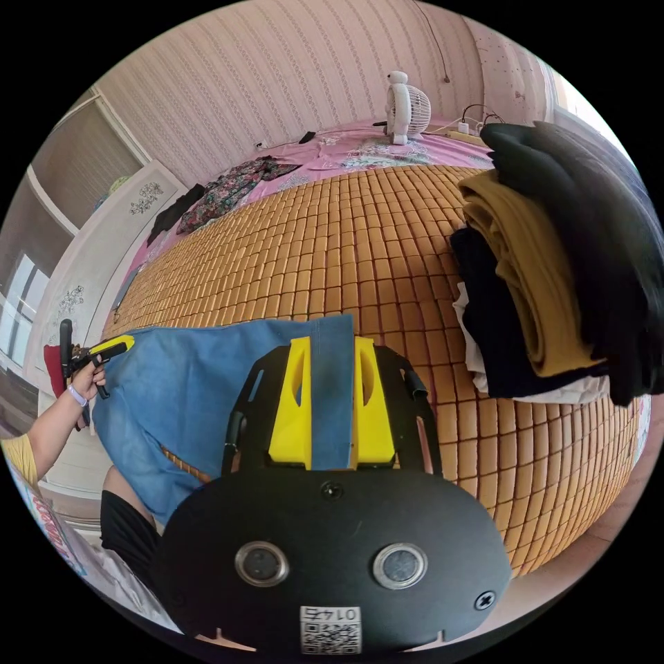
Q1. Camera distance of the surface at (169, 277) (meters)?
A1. Around 0.483 m.

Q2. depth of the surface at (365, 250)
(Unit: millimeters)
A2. Around 280 mm.

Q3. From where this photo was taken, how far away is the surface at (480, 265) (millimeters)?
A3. Around 160 mm.

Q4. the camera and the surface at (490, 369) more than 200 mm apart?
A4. No.

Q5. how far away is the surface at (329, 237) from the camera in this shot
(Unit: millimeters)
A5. Around 317 mm.

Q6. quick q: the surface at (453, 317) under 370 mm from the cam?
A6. Yes.

